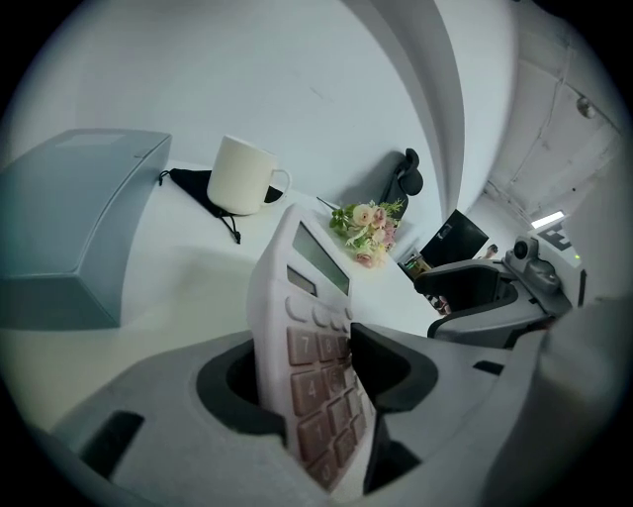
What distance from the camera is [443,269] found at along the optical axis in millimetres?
145

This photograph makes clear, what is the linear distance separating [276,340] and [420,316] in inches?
13.75

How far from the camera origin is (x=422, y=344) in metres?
0.065

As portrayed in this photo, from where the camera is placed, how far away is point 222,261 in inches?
5.58

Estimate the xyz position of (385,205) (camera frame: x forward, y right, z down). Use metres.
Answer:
(0.287, 0.143, -0.095)

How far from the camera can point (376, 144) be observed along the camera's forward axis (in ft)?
1.705

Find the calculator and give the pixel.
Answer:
(312,336)

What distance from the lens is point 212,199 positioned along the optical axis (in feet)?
0.573

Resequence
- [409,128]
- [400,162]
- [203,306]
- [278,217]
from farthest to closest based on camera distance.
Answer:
[400,162] > [409,128] > [278,217] > [203,306]

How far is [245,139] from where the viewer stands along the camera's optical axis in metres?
0.310

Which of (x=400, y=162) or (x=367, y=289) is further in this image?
(x=400, y=162)

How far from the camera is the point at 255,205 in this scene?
209mm

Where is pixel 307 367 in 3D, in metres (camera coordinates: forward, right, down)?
(0.072, -0.005, 0.066)

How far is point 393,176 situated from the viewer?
0.519m

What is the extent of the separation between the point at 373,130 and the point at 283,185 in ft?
1.364

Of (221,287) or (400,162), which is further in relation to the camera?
(400,162)

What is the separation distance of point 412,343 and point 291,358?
68 millimetres

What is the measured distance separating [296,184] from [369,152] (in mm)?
347
